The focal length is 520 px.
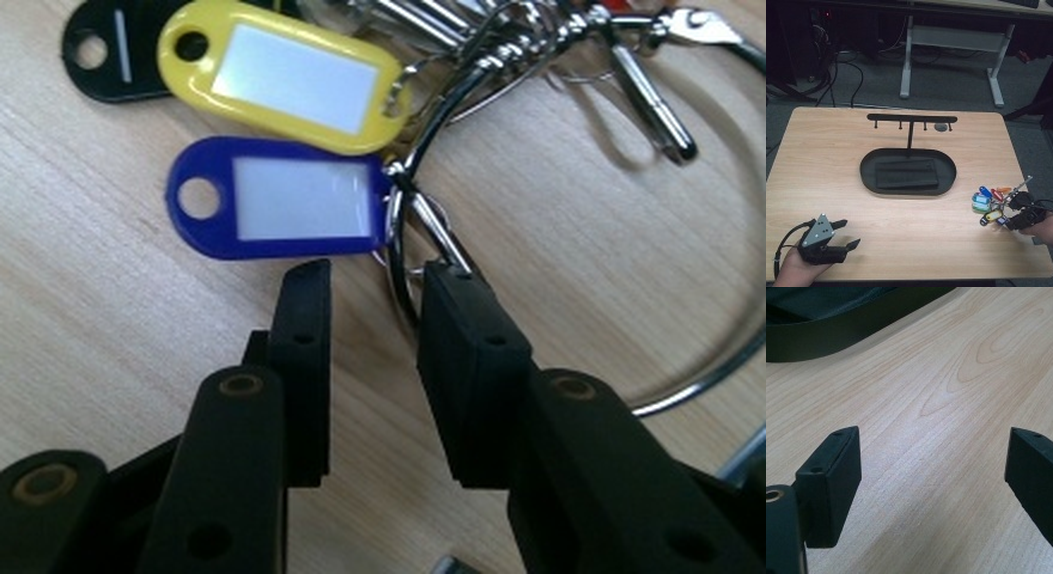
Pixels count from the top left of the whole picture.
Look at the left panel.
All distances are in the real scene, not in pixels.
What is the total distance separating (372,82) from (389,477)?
89mm

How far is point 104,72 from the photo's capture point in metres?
0.099

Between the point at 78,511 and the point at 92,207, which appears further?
the point at 92,207

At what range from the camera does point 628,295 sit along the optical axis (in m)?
0.123

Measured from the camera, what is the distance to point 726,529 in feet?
0.170

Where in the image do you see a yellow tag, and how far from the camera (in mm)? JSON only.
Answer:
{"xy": [290, 80], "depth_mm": 101}

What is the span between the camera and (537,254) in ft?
0.389

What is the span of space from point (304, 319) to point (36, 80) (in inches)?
3.11

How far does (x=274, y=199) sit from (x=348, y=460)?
6.4 centimetres

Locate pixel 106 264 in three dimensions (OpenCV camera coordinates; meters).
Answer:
(-0.060, -0.005, 0.108)

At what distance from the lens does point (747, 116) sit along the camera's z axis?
0.118m

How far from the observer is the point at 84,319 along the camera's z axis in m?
0.109

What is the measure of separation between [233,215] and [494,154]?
5.7 cm

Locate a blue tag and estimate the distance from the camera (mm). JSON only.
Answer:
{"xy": [286, 197], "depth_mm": 106}

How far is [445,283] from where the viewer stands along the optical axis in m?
0.090

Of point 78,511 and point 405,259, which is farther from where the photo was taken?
point 405,259

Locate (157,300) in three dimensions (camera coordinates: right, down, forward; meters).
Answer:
(-0.050, 0.003, 0.110)

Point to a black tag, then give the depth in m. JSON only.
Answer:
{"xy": [108, 44], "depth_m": 0.098}

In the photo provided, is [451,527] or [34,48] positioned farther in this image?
[451,527]

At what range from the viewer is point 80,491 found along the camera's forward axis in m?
0.053
